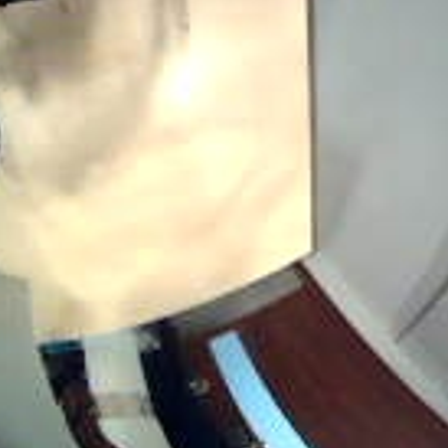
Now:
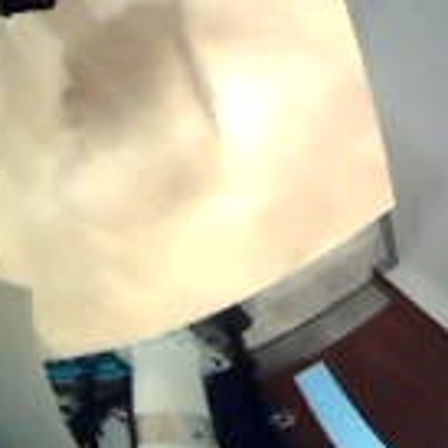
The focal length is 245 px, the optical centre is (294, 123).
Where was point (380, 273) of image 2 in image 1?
[301, 261]
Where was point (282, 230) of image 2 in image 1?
[215, 272]
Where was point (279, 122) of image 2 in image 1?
[224, 202]
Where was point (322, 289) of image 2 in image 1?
hidden
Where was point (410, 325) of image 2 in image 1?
[317, 310]
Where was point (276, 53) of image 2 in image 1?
[230, 149]
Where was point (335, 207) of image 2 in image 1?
[261, 255]
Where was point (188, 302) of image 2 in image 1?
[134, 316]
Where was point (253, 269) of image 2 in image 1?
[188, 296]
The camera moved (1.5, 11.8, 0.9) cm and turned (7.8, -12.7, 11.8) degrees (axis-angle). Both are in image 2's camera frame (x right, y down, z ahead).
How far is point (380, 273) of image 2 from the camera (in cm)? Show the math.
Same point in image 1: (301, 261)
Lens distortion: too large to triangulate
Depth by eye ≈ 135.0 cm
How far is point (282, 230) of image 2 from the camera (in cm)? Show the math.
Same point in image 1: (215, 272)
Lens distortion: too large to triangulate
Depth by eye ≈ 23.6 cm
